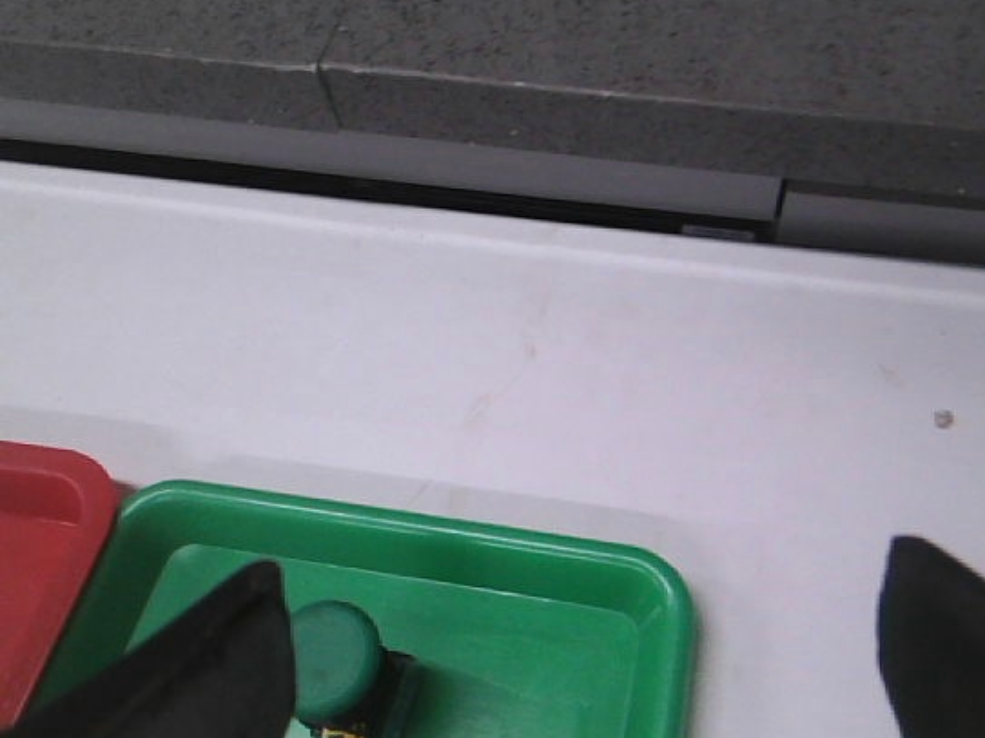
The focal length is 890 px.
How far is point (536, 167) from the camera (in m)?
0.47
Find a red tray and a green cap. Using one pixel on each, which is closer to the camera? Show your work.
Red tray: pixel (58, 497), depth: about 39.6 cm
Green cap: pixel (336, 637), depth: about 29.7 cm
Comparison: 29.7 < 39.6
Answer: green cap
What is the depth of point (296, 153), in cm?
49.6
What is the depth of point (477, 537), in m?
0.37
